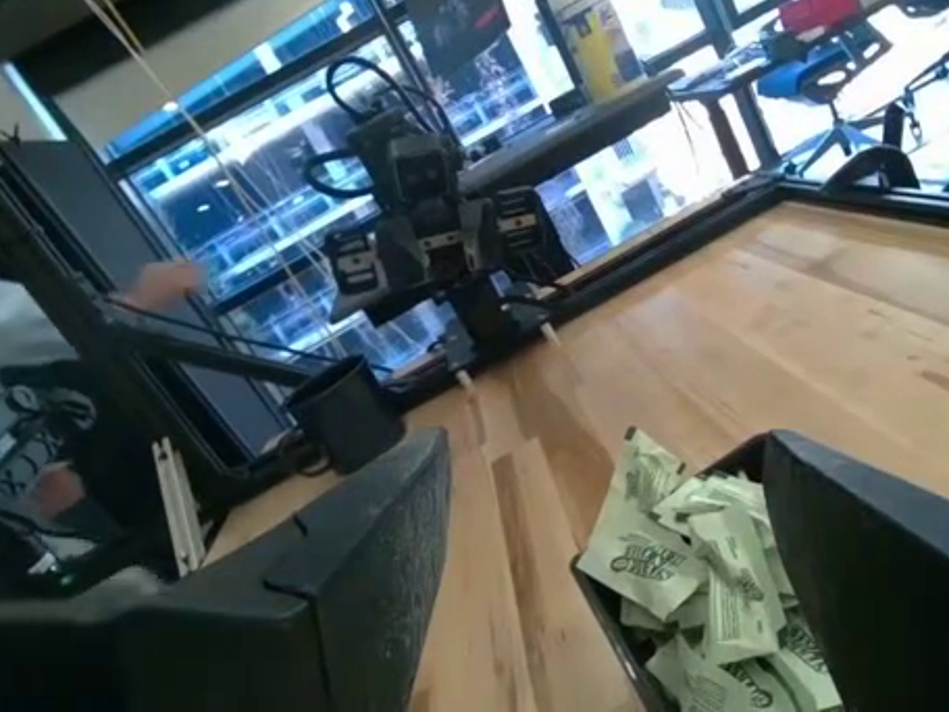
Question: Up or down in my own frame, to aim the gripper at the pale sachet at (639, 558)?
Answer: down

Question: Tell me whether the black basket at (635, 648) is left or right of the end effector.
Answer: right

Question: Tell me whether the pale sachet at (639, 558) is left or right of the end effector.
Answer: right

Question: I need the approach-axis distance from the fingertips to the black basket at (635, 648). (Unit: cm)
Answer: 11

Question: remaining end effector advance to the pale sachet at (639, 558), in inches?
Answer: 6

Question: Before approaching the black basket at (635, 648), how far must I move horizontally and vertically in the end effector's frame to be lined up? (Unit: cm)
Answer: 2 to the right, 15 down

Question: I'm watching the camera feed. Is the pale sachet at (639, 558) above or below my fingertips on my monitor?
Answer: below

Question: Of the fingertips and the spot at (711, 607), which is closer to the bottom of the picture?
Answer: the spot at (711, 607)

